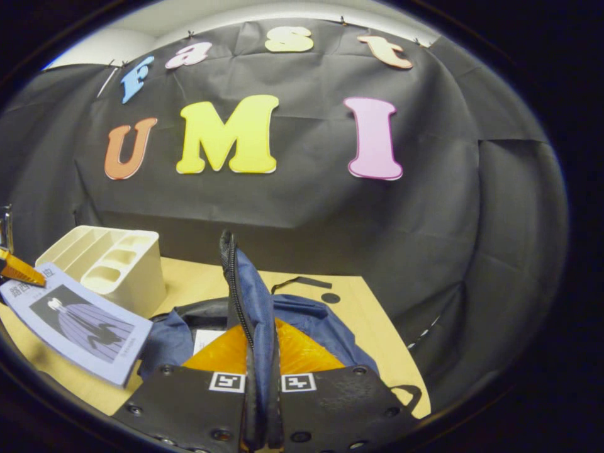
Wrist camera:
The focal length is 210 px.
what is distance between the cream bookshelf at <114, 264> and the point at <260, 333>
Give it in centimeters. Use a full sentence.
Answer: The vector from the cream bookshelf at <114, 264> to the point at <260, 333> has a length of 40.0 centimeters.
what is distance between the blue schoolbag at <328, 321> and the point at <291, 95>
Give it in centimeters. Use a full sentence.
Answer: The vector from the blue schoolbag at <328, 321> to the point at <291, 95> has a length of 73.0 centimeters.
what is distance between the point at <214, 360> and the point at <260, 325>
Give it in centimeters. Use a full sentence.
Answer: The vector from the point at <214, 360> to the point at <260, 325> has a length of 4.3 centimeters.
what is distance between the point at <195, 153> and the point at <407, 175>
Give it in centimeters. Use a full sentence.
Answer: The vector from the point at <195, 153> to the point at <407, 175> has a length of 69.0 centimeters.
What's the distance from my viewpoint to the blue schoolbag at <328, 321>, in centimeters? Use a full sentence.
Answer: Along the camera's viewing axis, the blue schoolbag at <328, 321> is 37.5 centimeters out.
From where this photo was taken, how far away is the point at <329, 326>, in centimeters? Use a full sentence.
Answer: The range from the camera to the point at <329, 326> is 36.1 centimeters.
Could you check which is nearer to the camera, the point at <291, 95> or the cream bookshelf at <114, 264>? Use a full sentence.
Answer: Between the point at <291, 95> and the cream bookshelf at <114, 264>, the one more in the foreground is the cream bookshelf at <114, 264>.
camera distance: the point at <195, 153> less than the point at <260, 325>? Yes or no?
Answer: no
